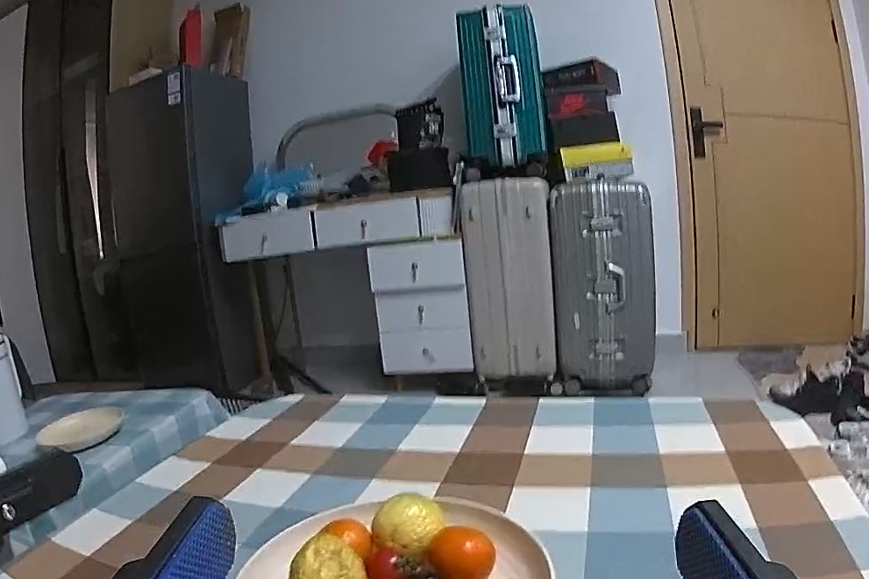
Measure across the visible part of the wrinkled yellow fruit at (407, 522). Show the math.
Actual size ~ 4.4 cm
Endpoints: (376, 513), (438, 532)
Size in the image = sqrt((438 - 376)**2 + (532 - 513)**2) = 65 px
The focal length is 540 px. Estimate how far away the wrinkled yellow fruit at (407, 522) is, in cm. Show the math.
Distance from the camera = focal length * actual size / size in the image = 540 * 4.4 / 65 = 36.6 cm
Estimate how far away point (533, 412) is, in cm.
63.1
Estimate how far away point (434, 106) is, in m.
2.046
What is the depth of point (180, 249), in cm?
223.4
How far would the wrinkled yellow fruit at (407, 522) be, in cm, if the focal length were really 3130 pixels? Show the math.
Distance from the camera = focal length * actual size / size in the image = 3130 * 4.4 / 65 = 211.9 cm
